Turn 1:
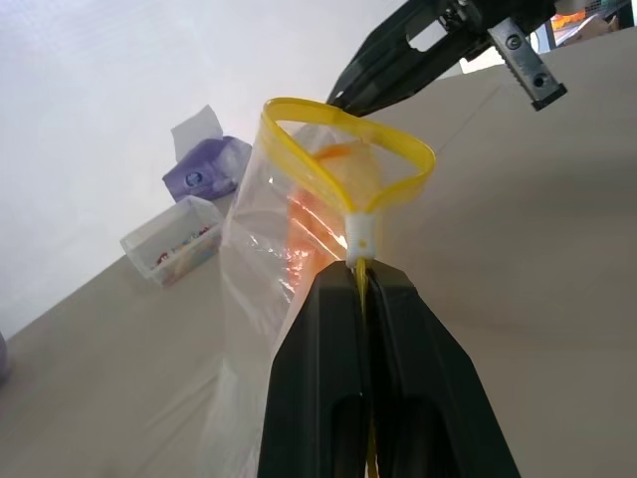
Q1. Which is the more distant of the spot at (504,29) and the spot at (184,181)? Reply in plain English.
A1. Depth comparison of the spot at (504,29) and the spot at (184,181): the farther is the spot at (184,181).

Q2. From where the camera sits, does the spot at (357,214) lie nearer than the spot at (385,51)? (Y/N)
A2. Y.

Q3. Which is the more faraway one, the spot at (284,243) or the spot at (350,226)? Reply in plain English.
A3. Of the spot at (284,243) and the spot at (350,226), the more distant from the viewpoint is the spot at (284,243).

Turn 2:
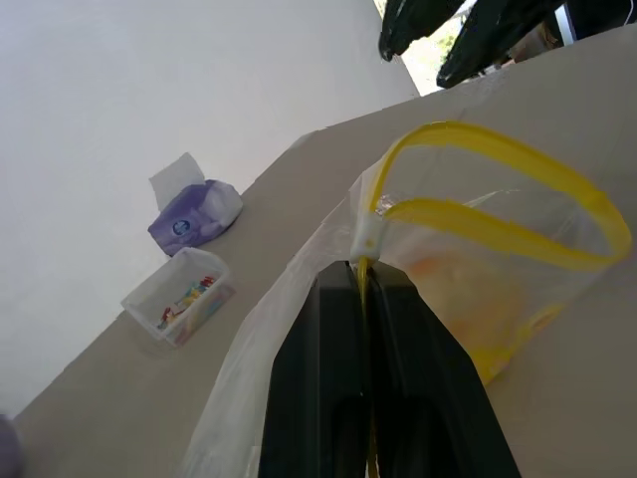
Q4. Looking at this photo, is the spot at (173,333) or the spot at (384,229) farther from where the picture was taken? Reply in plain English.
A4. Of the spot at (173,333) and the spot at (384,229), the more distant from the viewpoint is the spot at (173,333).

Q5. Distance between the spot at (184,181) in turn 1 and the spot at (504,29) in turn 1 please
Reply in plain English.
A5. The vector from the spot at (184,181) in turn 1 to the spot at (504,29) in turn 1 has a length of 53.2 centimetres.

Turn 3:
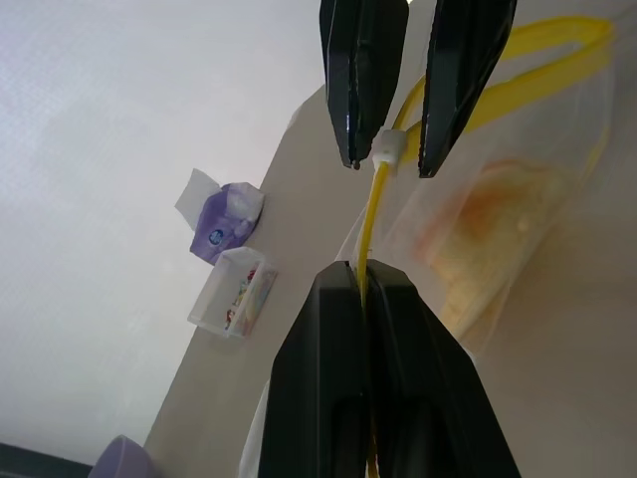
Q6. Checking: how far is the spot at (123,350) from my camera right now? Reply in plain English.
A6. In camera coordinates, the spot at (123,350) has a depth of 73.1 centimetres.

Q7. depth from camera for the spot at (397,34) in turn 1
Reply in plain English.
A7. The camera is separated from the spot at (397,34) in turn 1 by 17.7 centimetres.

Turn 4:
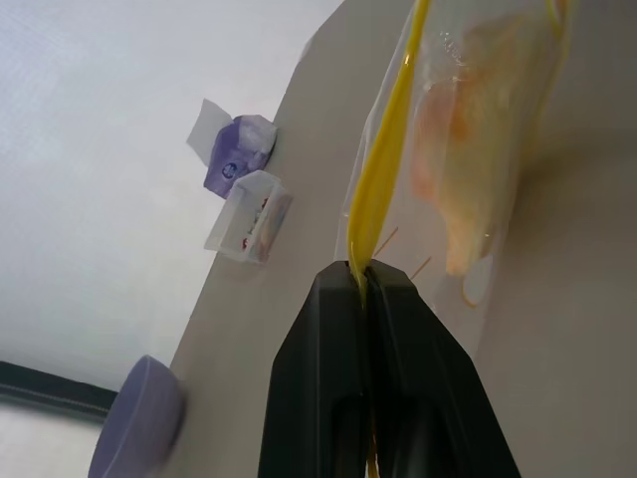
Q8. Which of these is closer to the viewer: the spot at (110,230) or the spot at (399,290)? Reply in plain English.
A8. In this photo, of the spot at (110,230) and the spot at (399,290), the one closer to the camera is the spot at (399,290).

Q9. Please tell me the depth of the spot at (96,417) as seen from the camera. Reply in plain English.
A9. In camera coordinates, the spot at (96,417) has a depth of 69.7 centimetres.

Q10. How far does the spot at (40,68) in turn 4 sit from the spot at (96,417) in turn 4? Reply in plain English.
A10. Measured in 3D, the distance from the spot at (96,417) in turn 4 to the spot at (40,68) in turn 4 is 61.8 centimetres.

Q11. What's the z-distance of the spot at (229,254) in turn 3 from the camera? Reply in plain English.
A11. The spot at (229,254) in turn 3 lies at roughly 51.4 centimetres from the camera.

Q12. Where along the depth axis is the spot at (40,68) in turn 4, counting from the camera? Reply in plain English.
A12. The estimated depth of the spot at (40,68) in turn 4 from the camera is 66.9 centimetres.

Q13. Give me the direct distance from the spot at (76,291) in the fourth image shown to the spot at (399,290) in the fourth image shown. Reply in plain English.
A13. The straight-line distance between the spot at (76,291) in the fourth image shown and the spot at (399,290) in the fourth image shown is 78.0 centimetres.

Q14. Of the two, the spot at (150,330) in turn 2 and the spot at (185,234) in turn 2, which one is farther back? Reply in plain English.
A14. Comparing the spot at (150,330) in turn 2 with the spot at (185,234) in turn 2, the object at greater depth is the spot at (185,234) in turn 2.

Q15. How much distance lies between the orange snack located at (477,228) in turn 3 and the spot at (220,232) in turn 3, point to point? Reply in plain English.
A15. Going straight from the orange snack located at (477,228) in turn 3 to the spot at (220,232) in turn 3 covers 49.3 centimetres.

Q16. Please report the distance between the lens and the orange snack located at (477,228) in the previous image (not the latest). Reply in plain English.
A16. The z-distance from the camera to the orange snack located at (477,228) in the previous image (not the latest) is 20.8 centimetres.

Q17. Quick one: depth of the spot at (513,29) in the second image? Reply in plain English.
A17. The distance from the camera to the spot at (513,29) in the second image is 10.9 centimetres.

